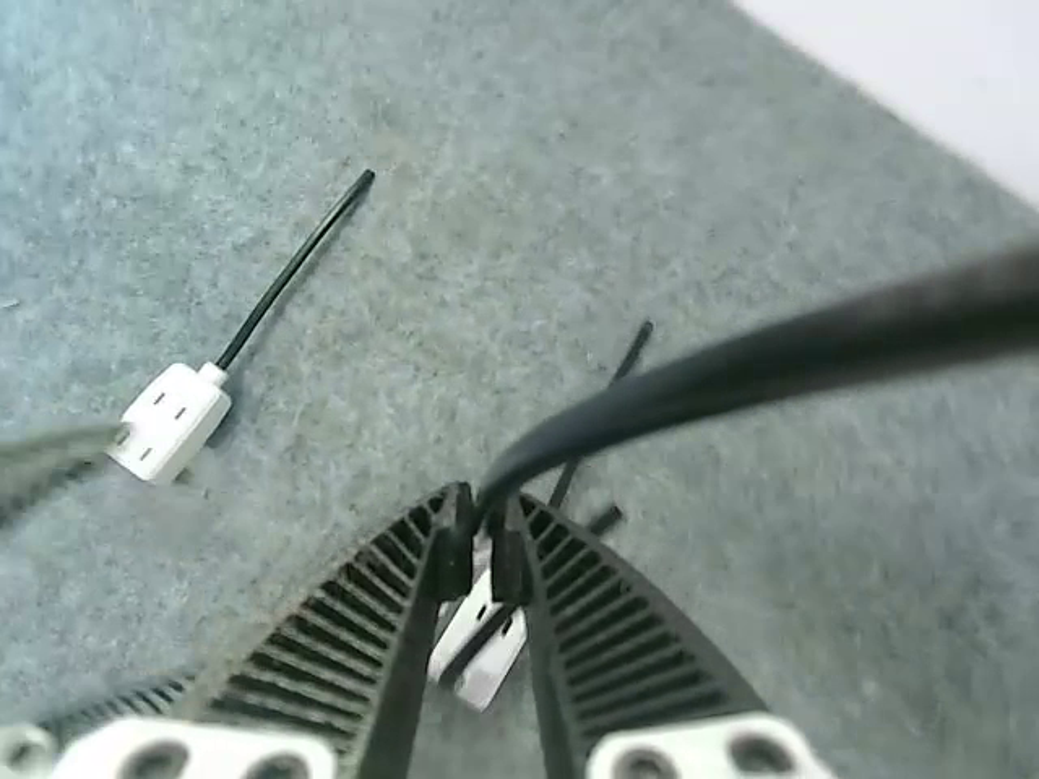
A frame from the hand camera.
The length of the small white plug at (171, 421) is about 2.3in.
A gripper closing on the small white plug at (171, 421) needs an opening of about 1.4in.
